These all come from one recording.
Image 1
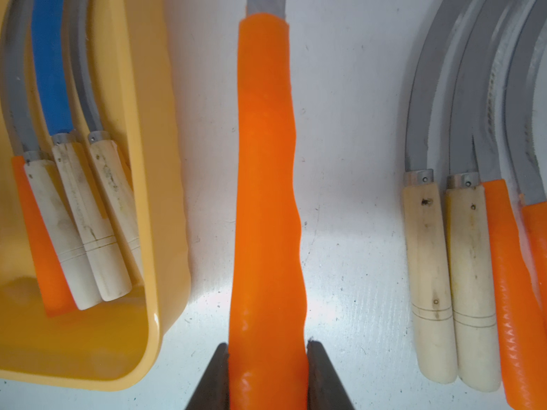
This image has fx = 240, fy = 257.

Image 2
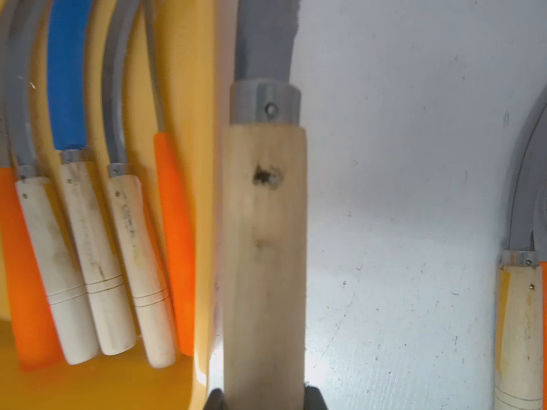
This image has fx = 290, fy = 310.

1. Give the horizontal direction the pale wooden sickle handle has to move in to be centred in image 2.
right
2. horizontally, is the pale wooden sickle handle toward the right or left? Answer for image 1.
right
